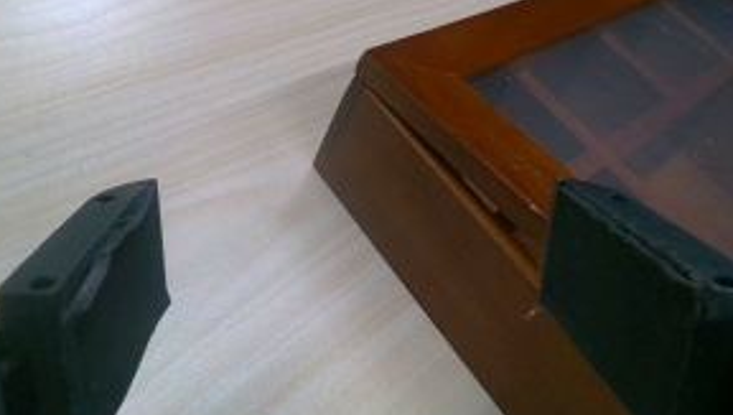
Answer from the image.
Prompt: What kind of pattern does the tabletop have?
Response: The tabletop has a pale, streaky wood-grain pattern.

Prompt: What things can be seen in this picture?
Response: A brown wooden box with a clear panel in its lid, a light tabletop and two dark gripper fingers are in view.

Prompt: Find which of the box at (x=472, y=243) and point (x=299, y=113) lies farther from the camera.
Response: I think point (x=299, y=113).

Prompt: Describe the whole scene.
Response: A brown wooden box with a see-through lid panel sits on a light wood-grain surface, and dividers show through the panel. Two dark gripper fingers reach in from the left and right edges, with the right one in front of part of the box.

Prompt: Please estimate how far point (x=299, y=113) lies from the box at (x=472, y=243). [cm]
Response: Looks like 10.0 cm.

